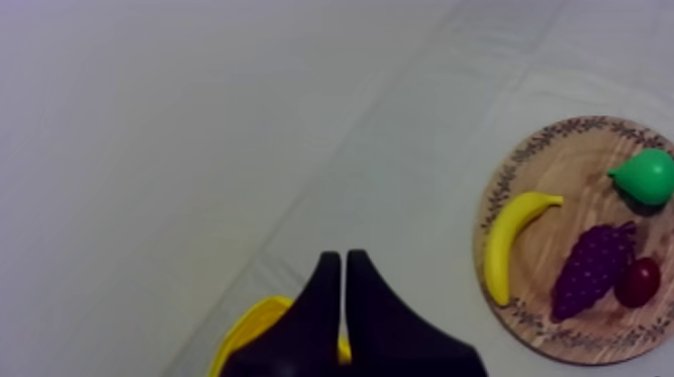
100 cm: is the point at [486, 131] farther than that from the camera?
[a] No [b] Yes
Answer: a
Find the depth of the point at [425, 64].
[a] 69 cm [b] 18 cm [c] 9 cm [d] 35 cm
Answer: a
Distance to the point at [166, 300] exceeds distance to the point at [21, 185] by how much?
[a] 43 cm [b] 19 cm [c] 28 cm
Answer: b
